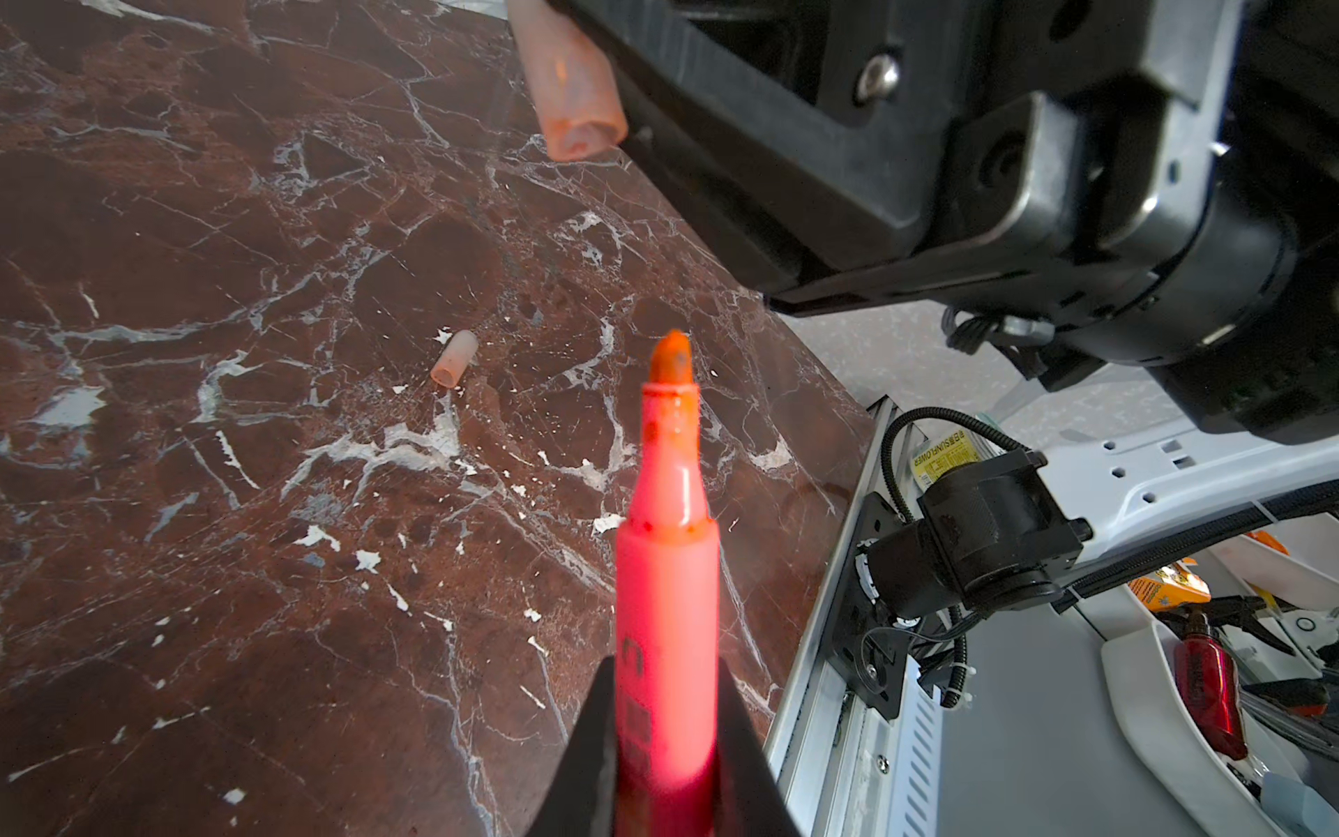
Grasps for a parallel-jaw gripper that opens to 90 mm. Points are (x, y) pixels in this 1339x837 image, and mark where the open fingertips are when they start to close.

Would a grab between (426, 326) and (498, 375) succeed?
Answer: Yes

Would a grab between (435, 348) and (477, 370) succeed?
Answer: Yes

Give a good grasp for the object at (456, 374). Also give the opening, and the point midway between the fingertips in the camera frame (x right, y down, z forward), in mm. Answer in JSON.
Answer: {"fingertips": [[428, 343], [485, 373]], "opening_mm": 37, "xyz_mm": [-135, -34, 301]}

